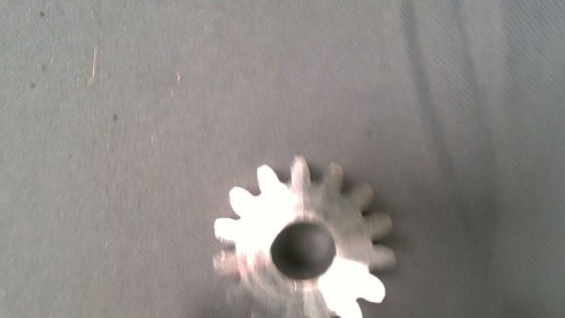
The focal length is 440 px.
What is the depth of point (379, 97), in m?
0.124
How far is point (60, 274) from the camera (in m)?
0.132
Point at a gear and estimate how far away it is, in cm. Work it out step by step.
Position in the image: (295, 297)
Opposite edges: (242, 291), (366, 208)
Span in the image = sqrt((366 - 242)^2 + (291 - 208)^2) = 149 px
Physical span: about 3.6 cm
Depth = focal length * physical span / span in the image = 440 * 3.6 / 149 = 10.6 cm
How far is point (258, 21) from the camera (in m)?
0.122
